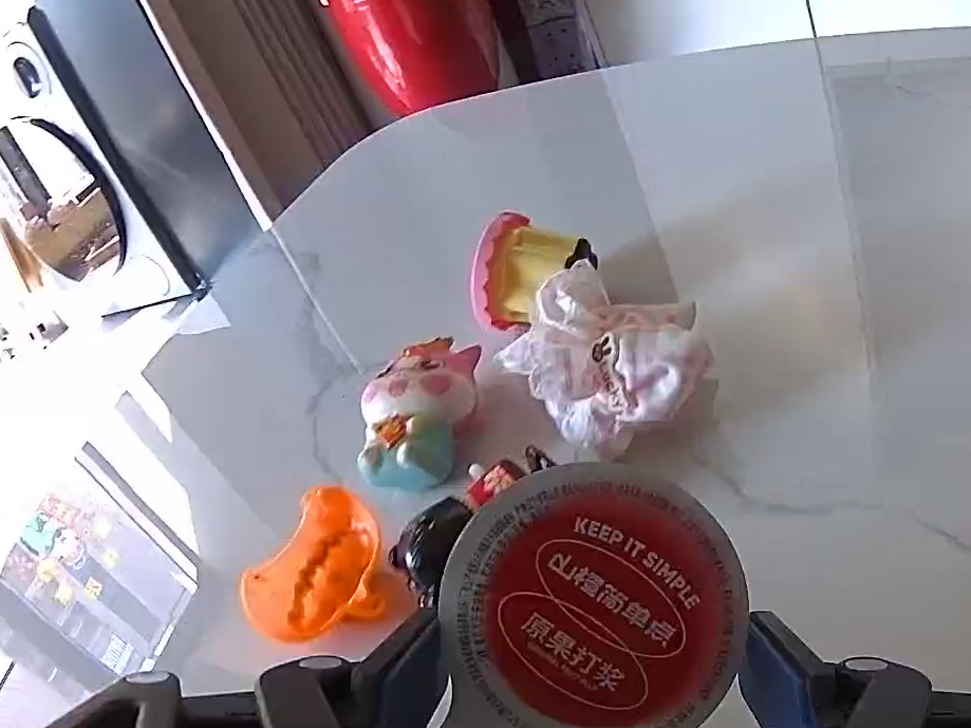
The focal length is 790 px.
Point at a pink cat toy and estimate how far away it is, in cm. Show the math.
Pixel: (412, 420)
Endpoints: (361, 409), (469, 417)
Size in pixels = sqrt((469 - 361)**2 + (417 - 409)**2) = 108 px
Actual size ~ 4.4 cm
Depth = focal length * actual size / size in pixels = 790 * 4.4 / 108 = 32.2 cm
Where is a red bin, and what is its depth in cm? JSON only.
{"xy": [412, 13], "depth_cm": 115.0}
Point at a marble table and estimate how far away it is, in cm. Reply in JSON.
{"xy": [951, 488], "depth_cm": 21.8}
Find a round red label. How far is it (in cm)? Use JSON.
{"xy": [597, 626], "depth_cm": 11.1}
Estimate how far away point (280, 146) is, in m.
1.39
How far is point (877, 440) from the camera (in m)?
0.24
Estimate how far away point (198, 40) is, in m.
1.17
